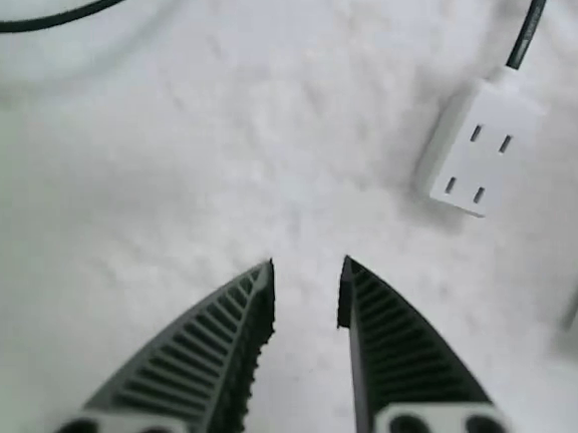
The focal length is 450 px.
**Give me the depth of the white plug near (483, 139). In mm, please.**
From the viewpoint of this photo, the white plug near (483, 139) is 182 mm away.

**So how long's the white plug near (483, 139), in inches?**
In the real world, the longest dimension of the white plug near (483, 139) is about 2.2 in.

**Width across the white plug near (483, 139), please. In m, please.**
To grasp the white plug near (483, 139), the gripper must open about 0.037 m.

